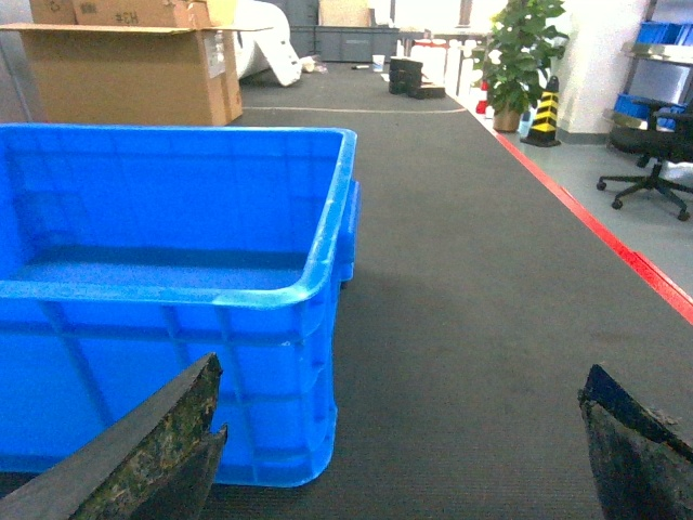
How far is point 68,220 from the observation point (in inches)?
21.55

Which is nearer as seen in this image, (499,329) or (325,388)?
(325,388)

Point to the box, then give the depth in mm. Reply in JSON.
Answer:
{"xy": [174, 324], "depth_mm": 221}

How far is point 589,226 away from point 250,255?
518 millimetres

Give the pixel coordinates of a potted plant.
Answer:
(520, 60)

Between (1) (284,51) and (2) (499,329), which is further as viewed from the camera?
(1) (284,51)

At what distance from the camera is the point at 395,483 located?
305 mm

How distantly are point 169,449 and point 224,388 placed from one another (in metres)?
0.182

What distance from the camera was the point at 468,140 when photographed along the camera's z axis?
110.9cm

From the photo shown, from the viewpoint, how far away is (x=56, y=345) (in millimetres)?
231

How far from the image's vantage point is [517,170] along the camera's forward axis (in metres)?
0.921

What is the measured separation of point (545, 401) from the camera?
1.213 ft

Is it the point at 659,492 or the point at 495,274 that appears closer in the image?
the point at 659,492

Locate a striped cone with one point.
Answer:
(544, 115)

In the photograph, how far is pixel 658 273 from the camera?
1.859ft

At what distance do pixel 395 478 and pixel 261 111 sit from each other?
1291 millimetres

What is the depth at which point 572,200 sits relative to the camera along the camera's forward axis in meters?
0.778

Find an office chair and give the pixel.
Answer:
(656, 180)

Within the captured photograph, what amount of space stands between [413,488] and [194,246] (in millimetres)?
400

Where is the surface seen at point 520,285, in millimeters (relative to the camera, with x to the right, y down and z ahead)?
(201, 19, 532)

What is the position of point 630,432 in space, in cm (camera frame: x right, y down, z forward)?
(5.2, 3.1, 8.2)
